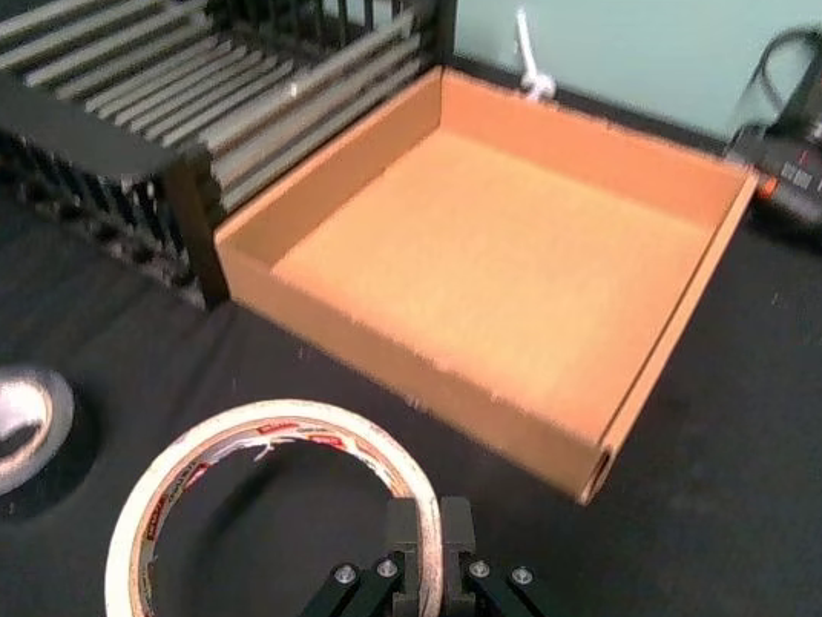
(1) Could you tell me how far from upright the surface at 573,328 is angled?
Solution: Approx. 89 degrees.
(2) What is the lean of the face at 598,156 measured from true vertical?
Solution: Approx. 4 degrees.
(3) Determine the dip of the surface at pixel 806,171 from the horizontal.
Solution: Approx. 29 degrees.
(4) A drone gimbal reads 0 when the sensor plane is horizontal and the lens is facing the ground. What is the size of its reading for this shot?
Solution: Approx. 43 degrees.
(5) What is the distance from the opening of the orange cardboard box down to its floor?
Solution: Approx. 1.4 in.
